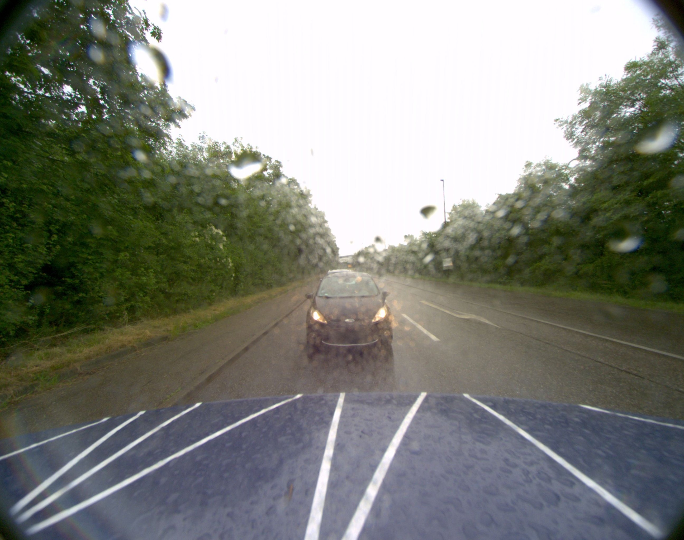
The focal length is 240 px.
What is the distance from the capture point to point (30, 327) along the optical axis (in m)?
3.93

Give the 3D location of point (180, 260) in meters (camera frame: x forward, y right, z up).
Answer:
(8.00, -5.43, 0.41)

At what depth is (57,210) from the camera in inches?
171

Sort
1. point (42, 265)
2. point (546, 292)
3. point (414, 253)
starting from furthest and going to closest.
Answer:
1. point (414, 253)
2. point (546, 292)
3. point (42, 265)

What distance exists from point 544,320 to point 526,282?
1133cm

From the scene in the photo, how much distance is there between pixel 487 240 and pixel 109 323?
67.9 feet

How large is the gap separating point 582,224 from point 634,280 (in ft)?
13.1

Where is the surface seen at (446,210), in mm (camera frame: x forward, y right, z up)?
(23580, 10134, 6079)

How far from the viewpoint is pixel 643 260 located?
337 inches

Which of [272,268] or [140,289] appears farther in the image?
[272,268]

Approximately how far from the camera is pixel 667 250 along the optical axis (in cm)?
820

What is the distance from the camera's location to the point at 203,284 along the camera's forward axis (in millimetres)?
9207

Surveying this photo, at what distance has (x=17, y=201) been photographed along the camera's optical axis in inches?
151

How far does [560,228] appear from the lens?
11.9m

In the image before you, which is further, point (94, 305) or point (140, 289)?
point (140, 289)

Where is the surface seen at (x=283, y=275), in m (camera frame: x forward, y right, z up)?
(19.60, -4.90, -0.24)

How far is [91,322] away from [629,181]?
16377 millimetres

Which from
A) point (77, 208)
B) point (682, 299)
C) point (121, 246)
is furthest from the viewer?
point (682, 299)

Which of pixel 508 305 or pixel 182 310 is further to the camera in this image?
pixel 508 305

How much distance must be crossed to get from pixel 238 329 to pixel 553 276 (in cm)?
1628

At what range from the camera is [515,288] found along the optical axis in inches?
545

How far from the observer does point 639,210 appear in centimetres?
878

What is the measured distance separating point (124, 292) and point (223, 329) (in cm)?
251
